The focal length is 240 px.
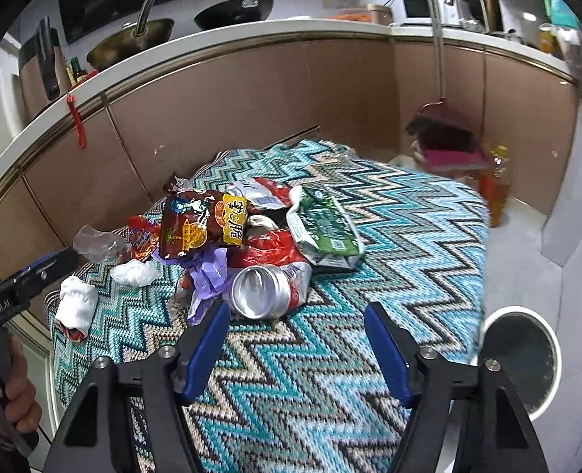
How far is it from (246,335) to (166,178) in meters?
0.475

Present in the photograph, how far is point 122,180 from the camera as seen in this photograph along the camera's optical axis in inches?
17.63

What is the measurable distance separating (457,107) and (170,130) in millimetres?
1107

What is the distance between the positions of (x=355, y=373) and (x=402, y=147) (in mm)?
1298

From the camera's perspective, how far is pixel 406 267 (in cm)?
22.2

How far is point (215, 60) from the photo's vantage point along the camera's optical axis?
0.453m

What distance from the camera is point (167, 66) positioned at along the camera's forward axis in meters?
0.389

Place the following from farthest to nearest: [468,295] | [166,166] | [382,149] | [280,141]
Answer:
[382,149]
[280,141]
[166,166]
[468,295]

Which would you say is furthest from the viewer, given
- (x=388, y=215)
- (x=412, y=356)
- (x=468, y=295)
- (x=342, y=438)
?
(x=388, y=215)

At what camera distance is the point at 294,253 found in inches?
9.21

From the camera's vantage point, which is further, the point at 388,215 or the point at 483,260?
the point at 388,215

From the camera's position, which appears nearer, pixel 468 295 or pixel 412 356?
pixel 412 356

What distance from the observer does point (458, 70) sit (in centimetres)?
64.6

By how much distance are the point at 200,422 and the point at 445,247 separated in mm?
297

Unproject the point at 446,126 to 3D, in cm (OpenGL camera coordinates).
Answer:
(57.4, 41.3, -68.8)

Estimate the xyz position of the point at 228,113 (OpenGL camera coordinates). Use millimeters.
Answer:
(-162, 319, -550)

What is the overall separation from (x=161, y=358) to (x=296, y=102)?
0.754 meters

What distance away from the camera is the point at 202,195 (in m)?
0.235

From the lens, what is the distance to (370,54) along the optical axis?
74.7 centimetres

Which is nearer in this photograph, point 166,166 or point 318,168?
point 318,168

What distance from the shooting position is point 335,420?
0.443 feet

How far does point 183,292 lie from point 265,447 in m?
0.188

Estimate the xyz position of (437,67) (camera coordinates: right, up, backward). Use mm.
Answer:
(519, 611, -581)
